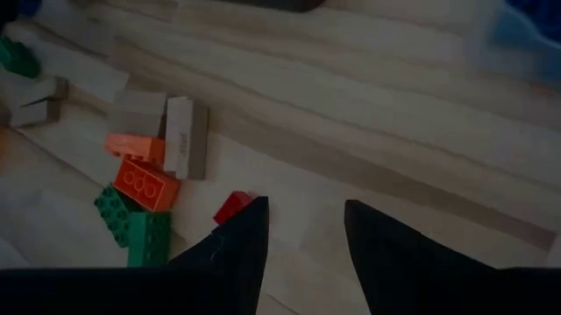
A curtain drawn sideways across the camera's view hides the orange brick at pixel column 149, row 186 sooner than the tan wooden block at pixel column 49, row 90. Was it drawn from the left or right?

right

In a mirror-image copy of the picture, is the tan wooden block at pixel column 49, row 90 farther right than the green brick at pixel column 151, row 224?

yes

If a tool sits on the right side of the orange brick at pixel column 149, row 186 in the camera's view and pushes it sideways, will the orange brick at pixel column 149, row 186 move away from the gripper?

yes

